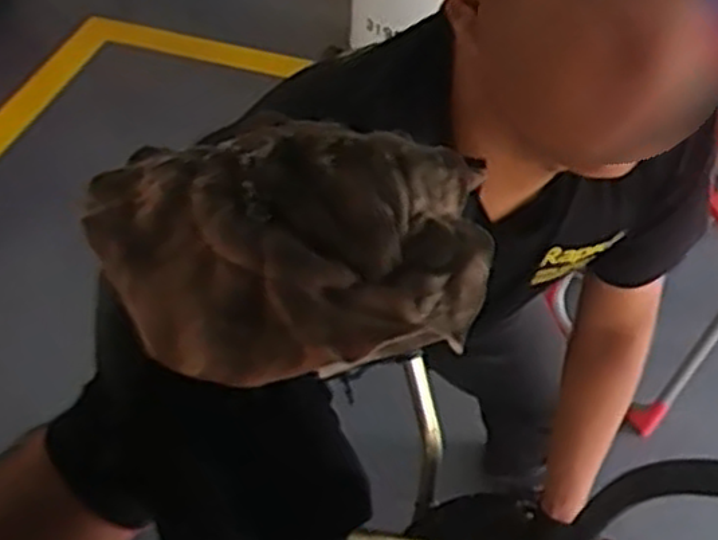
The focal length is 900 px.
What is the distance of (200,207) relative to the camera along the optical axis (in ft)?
1.238

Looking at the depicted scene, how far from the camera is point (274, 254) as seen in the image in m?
0.367

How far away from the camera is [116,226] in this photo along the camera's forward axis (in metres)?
0.374

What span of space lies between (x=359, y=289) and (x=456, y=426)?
141.9cm

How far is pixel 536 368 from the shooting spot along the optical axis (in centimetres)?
124.5

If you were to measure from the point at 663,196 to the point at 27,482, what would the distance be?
59.9 cm

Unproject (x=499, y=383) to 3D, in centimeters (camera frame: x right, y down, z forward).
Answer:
(20.1, 16.2, 128.2)

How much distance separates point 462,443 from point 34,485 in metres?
1.412

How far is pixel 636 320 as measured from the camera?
0.933 meters

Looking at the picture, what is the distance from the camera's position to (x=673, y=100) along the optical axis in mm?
572

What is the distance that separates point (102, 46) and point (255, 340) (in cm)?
259.2

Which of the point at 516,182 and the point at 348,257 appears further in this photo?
the point at 516,182

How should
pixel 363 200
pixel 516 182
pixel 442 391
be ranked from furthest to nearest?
pixel 442 391, pixel 516 182, pixel 363 200

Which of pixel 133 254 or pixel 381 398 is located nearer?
pixel 133 254

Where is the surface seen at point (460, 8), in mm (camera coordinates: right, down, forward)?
(69, -178, 612)

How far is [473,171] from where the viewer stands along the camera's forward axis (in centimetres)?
39.9

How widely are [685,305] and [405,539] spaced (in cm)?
133.0

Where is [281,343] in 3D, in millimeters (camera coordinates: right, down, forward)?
(-30, 28, 348)

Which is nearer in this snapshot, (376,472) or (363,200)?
(363,200)

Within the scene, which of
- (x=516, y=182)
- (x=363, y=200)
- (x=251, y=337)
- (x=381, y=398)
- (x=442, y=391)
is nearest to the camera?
(x=251, y=337)

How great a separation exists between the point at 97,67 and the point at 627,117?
7.811 feet

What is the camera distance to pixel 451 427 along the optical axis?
5.722 ft

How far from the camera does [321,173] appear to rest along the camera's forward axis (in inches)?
15.38
